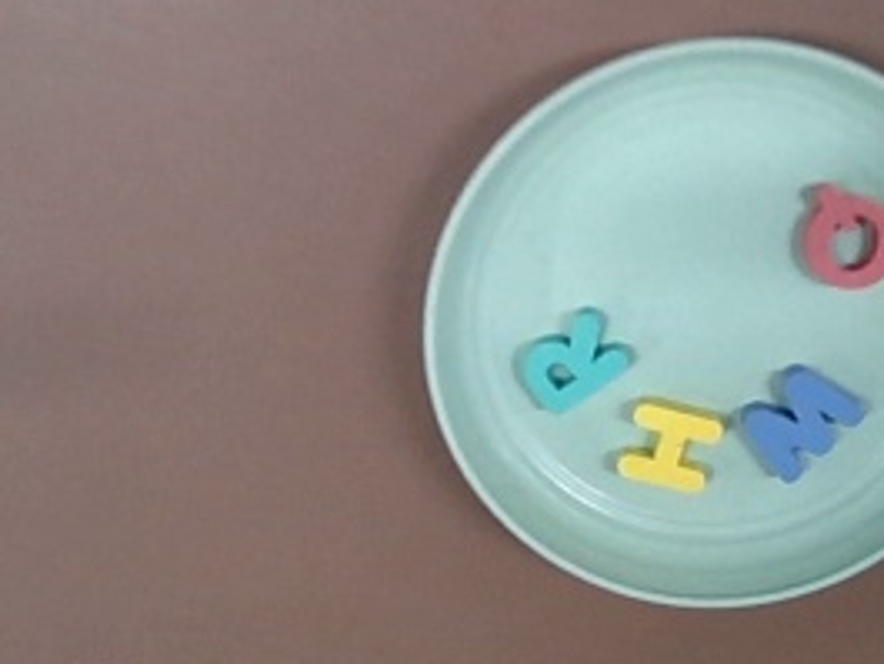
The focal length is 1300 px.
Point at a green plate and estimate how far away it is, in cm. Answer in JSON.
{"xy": [645, 201], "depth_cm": 44.0}
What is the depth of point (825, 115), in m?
0.431
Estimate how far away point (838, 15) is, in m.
0.429
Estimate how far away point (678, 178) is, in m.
0.438
